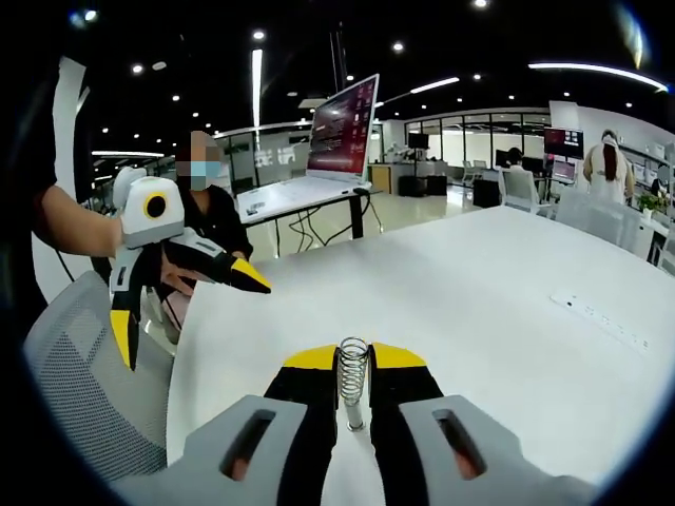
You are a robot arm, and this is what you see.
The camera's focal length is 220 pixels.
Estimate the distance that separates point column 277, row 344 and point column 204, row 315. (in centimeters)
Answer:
Approx. 16.4 cm.
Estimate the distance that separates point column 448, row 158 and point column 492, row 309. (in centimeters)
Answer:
Approx. 627.7 cm.
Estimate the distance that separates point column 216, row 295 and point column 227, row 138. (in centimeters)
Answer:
Approx. 588.8 cm.
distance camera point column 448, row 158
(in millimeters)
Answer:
Approx. 5370 mm.
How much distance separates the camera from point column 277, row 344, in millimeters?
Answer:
Approx. 262 mm.
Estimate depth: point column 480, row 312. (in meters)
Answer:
Approx. 0.276 m.
